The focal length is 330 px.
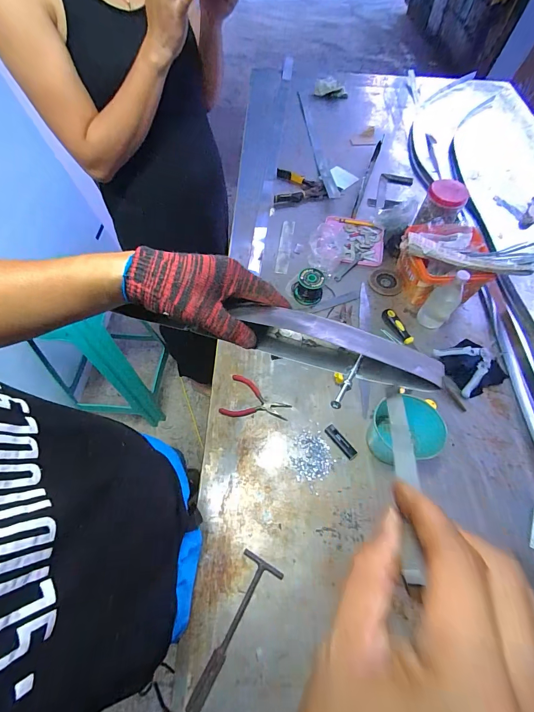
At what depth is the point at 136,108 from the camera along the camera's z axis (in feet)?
2.016

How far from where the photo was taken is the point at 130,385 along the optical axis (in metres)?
1.151

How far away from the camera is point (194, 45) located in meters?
0.645

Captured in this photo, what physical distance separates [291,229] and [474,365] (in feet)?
2.157

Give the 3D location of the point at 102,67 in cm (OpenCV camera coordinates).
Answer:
(-28.2, -49.5, 57.0)

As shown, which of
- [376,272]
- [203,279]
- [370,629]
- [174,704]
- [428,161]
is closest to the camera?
[370,629]

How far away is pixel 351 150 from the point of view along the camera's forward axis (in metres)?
1.340

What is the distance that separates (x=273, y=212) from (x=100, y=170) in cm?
57.1

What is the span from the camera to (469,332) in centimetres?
86.0

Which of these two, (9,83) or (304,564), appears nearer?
(304,564)

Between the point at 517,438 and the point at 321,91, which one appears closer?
the point at 517,438

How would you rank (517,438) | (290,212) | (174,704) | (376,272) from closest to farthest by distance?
(174,704), (517,438), (376,272), (290,212)

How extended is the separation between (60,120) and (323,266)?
25.73 inches

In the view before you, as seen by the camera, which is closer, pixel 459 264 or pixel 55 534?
pixel 55 534

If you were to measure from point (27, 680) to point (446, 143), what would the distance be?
1830 millimetres

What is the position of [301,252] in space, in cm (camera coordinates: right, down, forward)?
(10.4, -31.4, 100.5)

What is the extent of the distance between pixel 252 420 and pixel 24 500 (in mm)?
520

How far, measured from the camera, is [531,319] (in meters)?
0.885

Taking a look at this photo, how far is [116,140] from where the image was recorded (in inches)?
25.53

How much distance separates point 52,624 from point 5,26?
2.568 ft

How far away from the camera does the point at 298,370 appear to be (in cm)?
79.8

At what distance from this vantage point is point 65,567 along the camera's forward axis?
24.6 cm

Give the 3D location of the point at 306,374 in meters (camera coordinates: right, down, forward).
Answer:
(0.095, 0.044, 0.792)
